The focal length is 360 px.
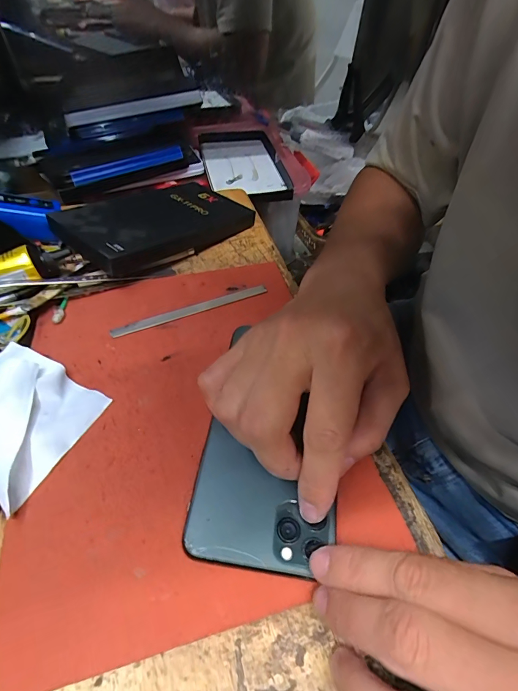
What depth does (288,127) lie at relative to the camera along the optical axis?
24.27 inches

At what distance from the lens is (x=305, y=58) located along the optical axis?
0.81m

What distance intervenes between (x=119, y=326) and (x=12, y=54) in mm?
583

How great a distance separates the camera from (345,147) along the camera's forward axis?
1.998 feet

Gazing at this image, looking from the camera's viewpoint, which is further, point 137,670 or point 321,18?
point 321,18

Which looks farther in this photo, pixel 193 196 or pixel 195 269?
pixel 193 196

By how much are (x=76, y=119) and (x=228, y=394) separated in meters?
0.44

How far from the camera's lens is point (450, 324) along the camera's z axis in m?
0.32

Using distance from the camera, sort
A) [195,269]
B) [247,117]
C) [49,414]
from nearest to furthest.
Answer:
[49,414] < [195,269] < [247,117]

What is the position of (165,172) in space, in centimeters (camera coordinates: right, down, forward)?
(-11.8, -21.9, 46.0)

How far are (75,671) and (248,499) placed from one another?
9.8cm

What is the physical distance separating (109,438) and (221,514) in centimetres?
8.4

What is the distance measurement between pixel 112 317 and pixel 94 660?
0.21 meters

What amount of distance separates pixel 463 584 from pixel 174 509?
135mm

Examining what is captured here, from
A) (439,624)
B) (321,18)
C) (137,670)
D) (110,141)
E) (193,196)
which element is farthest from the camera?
(321,18)

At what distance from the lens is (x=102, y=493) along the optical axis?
19.7cm

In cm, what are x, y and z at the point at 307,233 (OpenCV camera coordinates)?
(8.1, -18.6, 60.4)

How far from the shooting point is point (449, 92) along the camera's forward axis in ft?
0.83

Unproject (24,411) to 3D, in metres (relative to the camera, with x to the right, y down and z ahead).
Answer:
(-0.137, 0.039, 0.211)

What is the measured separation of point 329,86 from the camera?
1.05 metres

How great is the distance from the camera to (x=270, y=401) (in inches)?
6.49

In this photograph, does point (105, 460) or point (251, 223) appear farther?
point (251, 223)

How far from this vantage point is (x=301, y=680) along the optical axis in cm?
15.6
